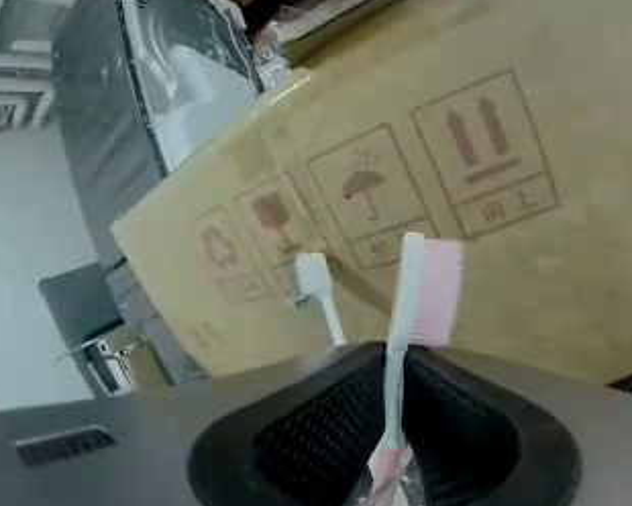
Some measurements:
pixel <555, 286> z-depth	133 mm
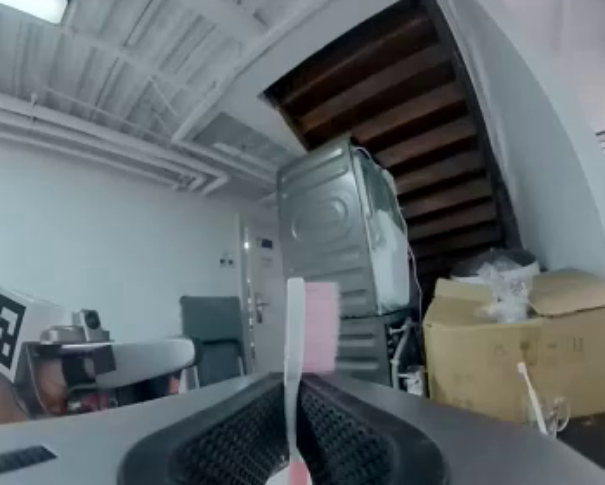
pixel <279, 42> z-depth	1289 mm
